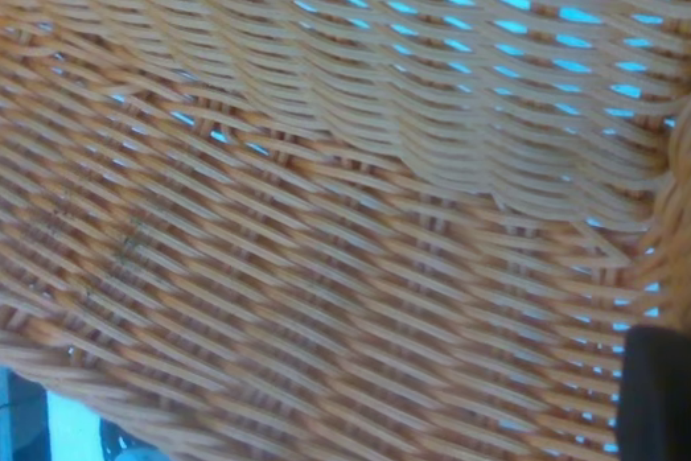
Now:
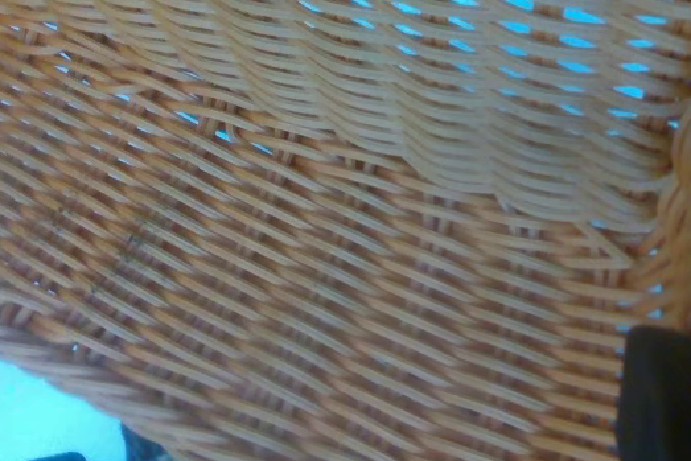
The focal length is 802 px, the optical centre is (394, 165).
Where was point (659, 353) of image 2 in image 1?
on the gripper
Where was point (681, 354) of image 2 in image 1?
on the gripper
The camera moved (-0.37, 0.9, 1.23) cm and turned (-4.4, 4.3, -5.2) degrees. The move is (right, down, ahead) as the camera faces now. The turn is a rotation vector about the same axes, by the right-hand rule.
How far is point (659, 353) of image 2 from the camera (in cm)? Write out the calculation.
Same point in image 1: it moves with the camera, so can't triangulate
Estimated depth ≈ 11.0 cm
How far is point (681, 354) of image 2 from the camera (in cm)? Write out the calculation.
Same point in image 1: it moves with the camera, so can't triangulate
Estimated depth ≈ 10.9 cm
